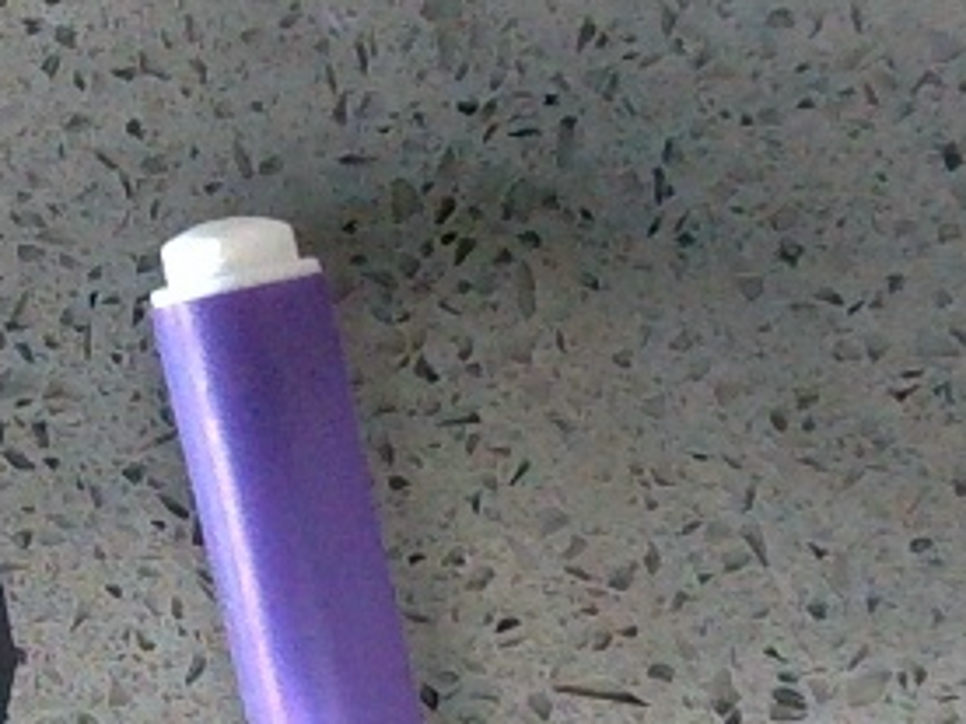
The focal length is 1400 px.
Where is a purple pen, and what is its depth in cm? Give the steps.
Pixel: (243, 309)
Edges: (246, 709), (407, 673)
Size in pixels = √((407 - 246)² + (709 - 673)²) = 165 px
Physical size ≈ 1.4 cm
Distance from the camera = focal length × physical size / size in pixels = 1400 × 1.4 / 165 = 11.9 cm
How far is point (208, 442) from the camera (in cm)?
12.0
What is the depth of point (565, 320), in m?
0.129
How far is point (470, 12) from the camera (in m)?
0.128
